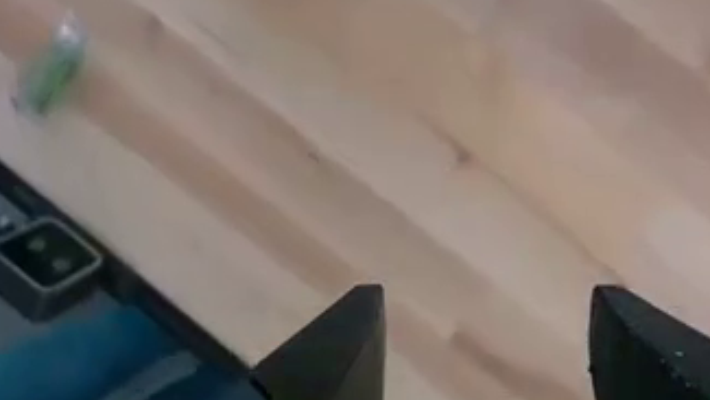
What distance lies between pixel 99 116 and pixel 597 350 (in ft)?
1.206

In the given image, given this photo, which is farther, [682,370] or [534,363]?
[534,363]

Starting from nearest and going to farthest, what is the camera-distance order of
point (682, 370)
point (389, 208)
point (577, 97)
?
1. point (682, 370)
2. point (577, 97)
3. point (389, 208)

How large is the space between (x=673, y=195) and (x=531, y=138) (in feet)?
0.220

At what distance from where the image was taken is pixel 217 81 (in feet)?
1.233

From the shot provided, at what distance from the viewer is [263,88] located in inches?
14.39

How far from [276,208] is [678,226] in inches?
7.92

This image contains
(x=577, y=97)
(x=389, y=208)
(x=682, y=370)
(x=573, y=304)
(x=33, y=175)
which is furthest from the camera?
(x=33, y=175)

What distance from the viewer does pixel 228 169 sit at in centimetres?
38.9

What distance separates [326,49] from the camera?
13.59 inches

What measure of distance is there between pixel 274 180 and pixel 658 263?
7.69 inches

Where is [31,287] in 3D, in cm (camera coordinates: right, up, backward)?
(-16.9, -4.6, -39.6)

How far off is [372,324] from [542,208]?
0.246m

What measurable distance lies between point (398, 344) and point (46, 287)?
0.189 metres

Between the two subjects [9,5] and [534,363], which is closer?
[534,363]

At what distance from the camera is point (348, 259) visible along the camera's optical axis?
0.374m

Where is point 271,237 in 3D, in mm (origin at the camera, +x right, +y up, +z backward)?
(-43, -20, -390)

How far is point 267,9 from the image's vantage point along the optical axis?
1.155 feet

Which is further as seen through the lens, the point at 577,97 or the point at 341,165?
the point at 341,165

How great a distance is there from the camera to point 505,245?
1.102 ft

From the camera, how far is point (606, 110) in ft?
0.979

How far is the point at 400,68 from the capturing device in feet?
1.090

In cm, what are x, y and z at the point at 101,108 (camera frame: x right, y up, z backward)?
(-13.8, 5.0, -41.2)
